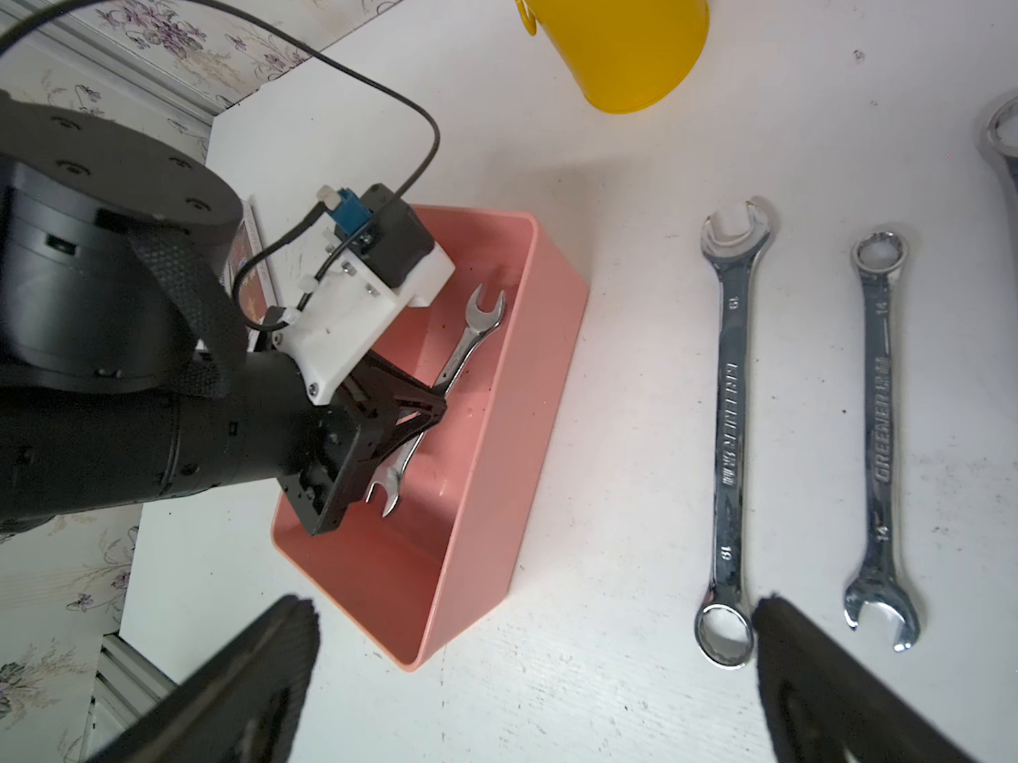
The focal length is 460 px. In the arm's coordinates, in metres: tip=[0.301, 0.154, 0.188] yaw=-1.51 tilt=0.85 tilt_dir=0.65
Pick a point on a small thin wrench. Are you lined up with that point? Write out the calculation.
Small thin wrench: at (733, 251)
Where the gripper would land if it went straight down: (702, 529)
Offset right in the picture ≈ 0.028 m
Offset up in the picture ≈ 0.143 m
Picture right, in the arm's axes = (cos(yaw), sin(yaw)) = (cos(-1.51), sin(-1.51)) = (0.061, -0.998)
Picture up, in the arm's axes = (-sin(yaw), cos(yaw)) = (0.998, 0.061)
Move = offset right × picture right + offset up × picture up = 0.028 × (0.061, -0.998) + 0.143 × (0.998, 0.061) = (0.144, -0.019) m
Goal = tip + move = (0.301, 0.154) + (0.144, -0.019) = (0.445, 0.135) m
Distance to move = √(0.144² + (-0.019)²) = 0.145 m
Lined up (within 0.02 m)? 0.145 ≥ 0.02, so no
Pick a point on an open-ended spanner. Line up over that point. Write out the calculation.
Open-ended spanner: at (879, 254)
Where the gripper would land if it went straight down: (702, 529)
Offset right in the picture ≈ 0.093 m
Offset up in the picture ≈ 0.129 m
Picture right, in the arm's axes = (cos(yaw), sin(yaw)) = (cos(-1.51), sin(-1.51)) = (0.061, -0.998)
Picture up, in the arm's axes = (-sin(yaw), cos(yaw)) = (0.998, 0.061)
Move = offset right × picture right + offset up × picture up = 0.093 × (0.061, -0.998) + 0.129 × (0.998, 0.061) = (0.134, -0.085) m
Goal = tip + move = (0.301, 0.154) + (0.134, -0.085) = (0.435, 0.069) m
Distance to move = √(0.134² + (-0.085)²) = 0.159 m
Lined up before moving (within 0.02 m)? 0.159 ≥ 0.02, so no
